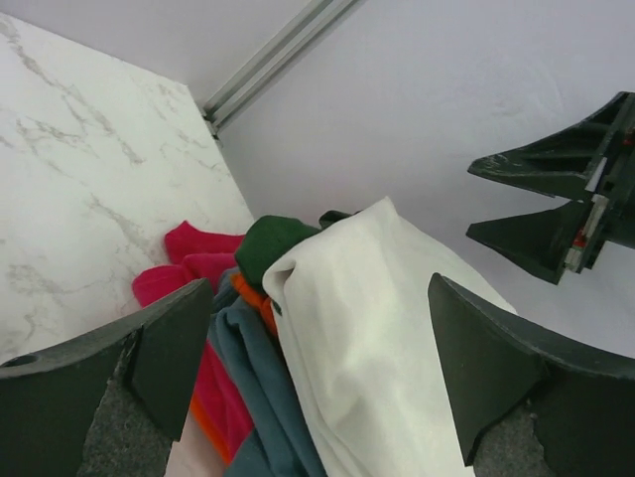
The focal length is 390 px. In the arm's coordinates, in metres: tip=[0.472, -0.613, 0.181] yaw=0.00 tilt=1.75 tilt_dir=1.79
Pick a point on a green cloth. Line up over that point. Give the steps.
Green cloth: pixel (274, 234)
Where the gripper would land: (101, 428)
Error right in the image: about -0.007 m (measured in the arm's xy plane; from this camera angle, the point appears right of the landing spot)
Error up in the image: about 0.055 m
Image right, in the arm's axes = (cos(yaw), sin(yaw)) = (cos(0.00), sin(0.00)) = (1.000, 0.000)
Image up, in the arm's axes = (-sin(yaw), cos(yaw)) = (0.000, 1.000)
Move = error right * image right + error up * image up = -0.007 * (1.000, 0.000) + 0.055 * (0.000, 1.000) = (-0.007, 0.055) m
Goal = tip + move = (0.472, -0.613) + (-0.007, 0.055) = (0.465, -0.558) m
Length of the move = sqrt((-0.007)^2 + 0.055^2) = 0.055 m
Lined up before the move (within 0.02 m)? 0.055 >= 0.02, so no
